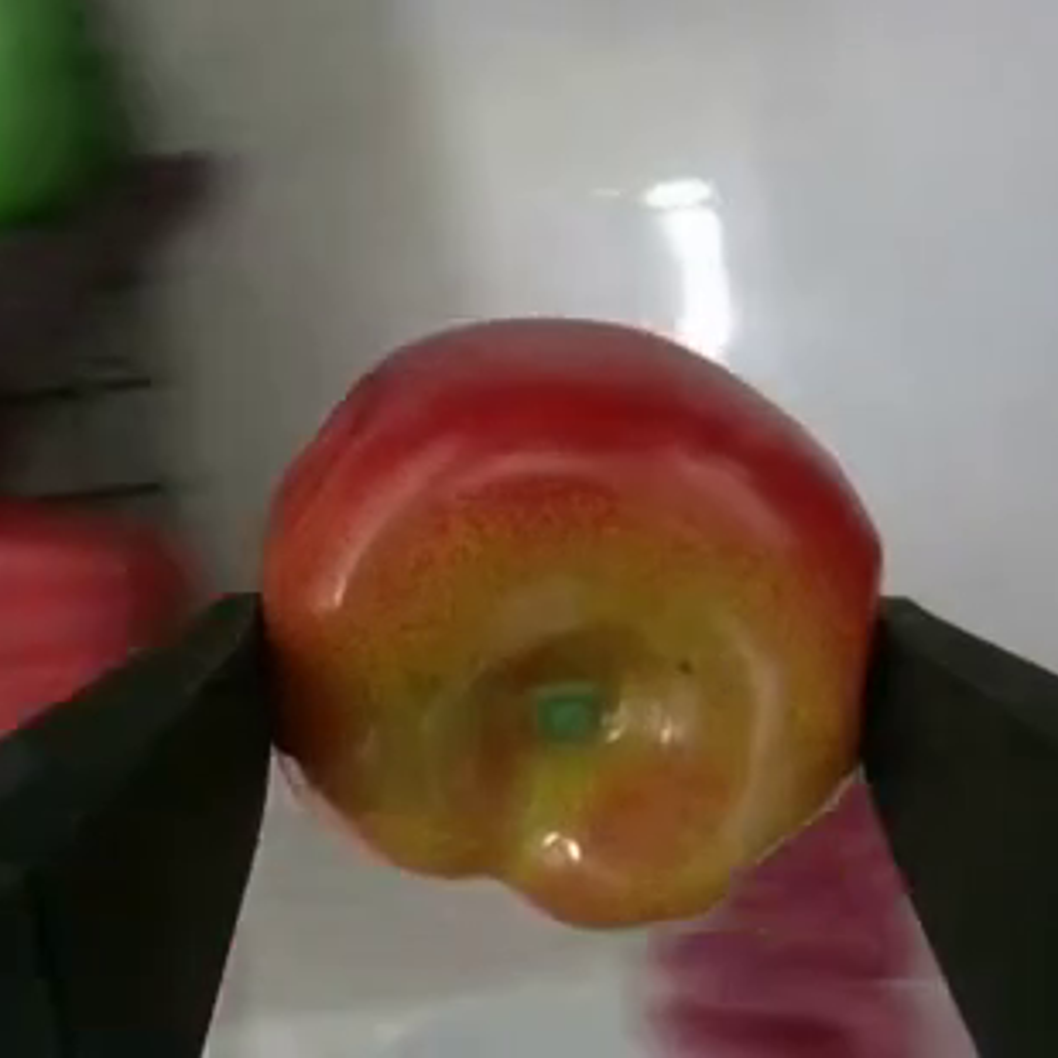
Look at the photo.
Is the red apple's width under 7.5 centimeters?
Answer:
Yes.
